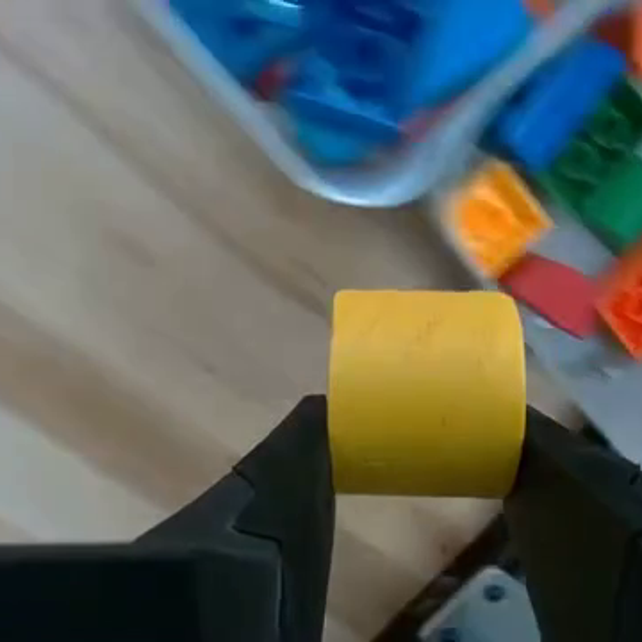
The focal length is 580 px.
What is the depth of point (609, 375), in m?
0.232
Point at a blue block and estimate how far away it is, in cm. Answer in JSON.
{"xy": [555, 97], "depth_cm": 19.2}
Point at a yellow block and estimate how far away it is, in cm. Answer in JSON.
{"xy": [427, 393], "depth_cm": 8.7}
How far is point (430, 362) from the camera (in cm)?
8.8
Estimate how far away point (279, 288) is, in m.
0.236
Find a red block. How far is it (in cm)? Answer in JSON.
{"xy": [555, 295], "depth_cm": 22.1}
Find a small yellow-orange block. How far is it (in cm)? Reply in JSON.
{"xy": [498, 213], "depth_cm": 20.0}
